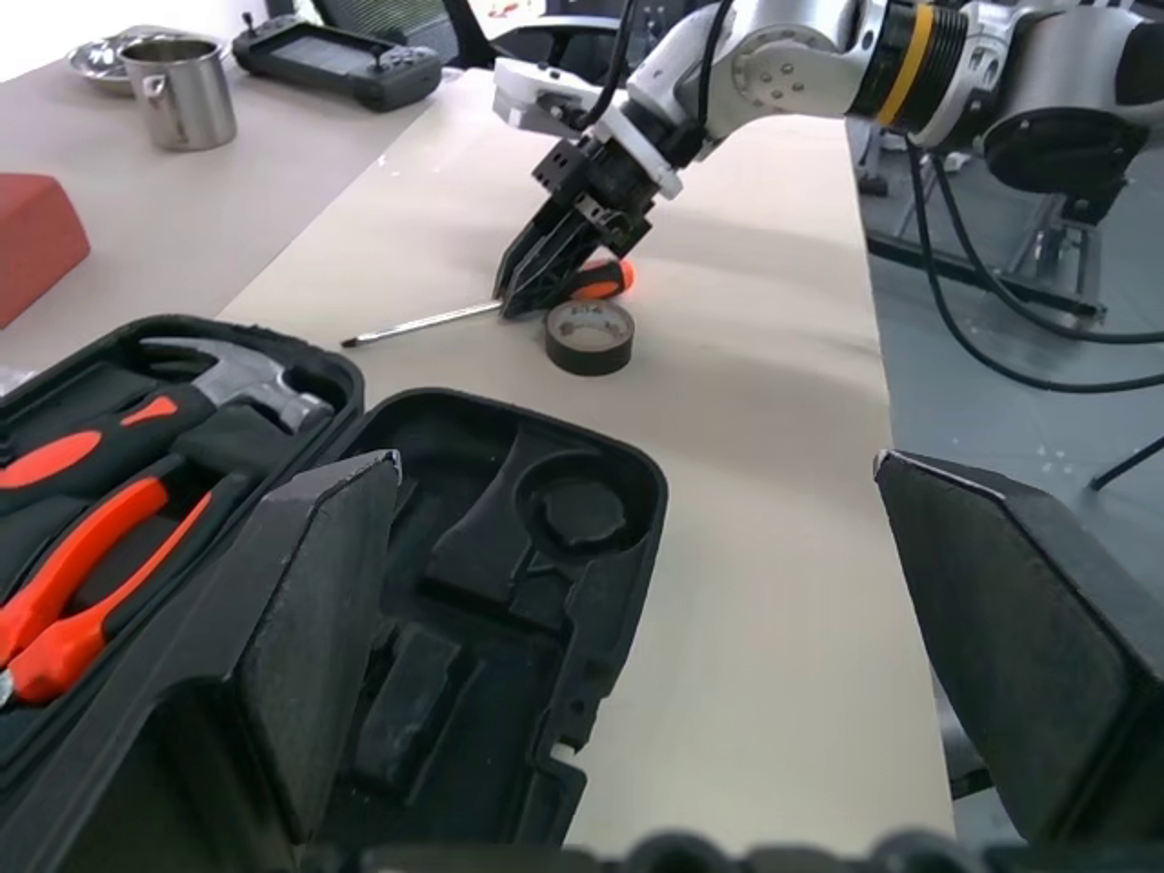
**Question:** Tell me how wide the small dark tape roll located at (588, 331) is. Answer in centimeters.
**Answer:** That'd be about 4.7 centimeters.

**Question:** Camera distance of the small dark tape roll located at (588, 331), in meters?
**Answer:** Roughly 0.410 meters.

